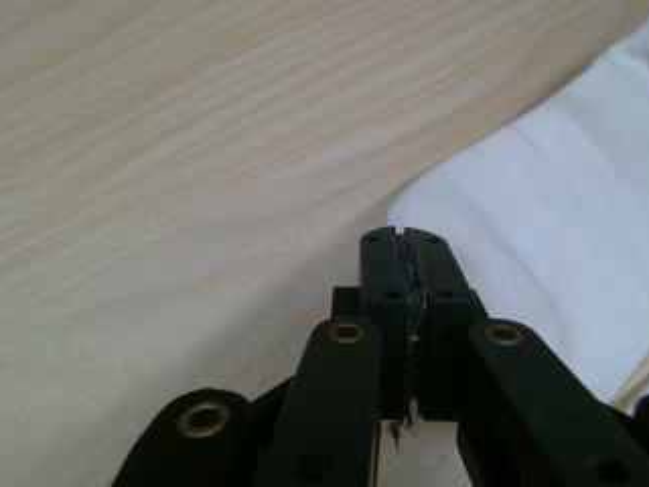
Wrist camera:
camera range to point (130, 189): 142 millimeters
closest between point (542, 163) and point (418, 57): point (542, 163)
far object point (215, 138) vs point (400, 358): point (215, 138)
point (282, 299) range from camera: 130 millimeters
camera range to point (357, 378): 62 millimeters
